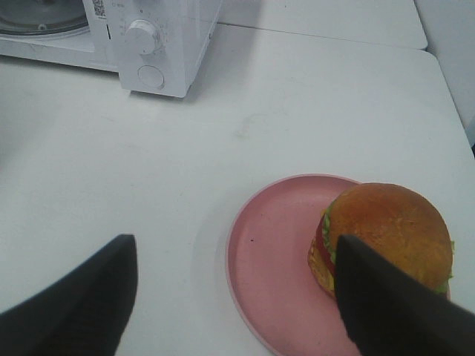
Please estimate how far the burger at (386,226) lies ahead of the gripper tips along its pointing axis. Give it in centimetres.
About 16.2 cm along the axis.

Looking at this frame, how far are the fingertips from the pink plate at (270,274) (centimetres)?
Around 26.1 cm, I'd say.

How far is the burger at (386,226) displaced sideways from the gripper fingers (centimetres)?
It's 12.5 cm right.

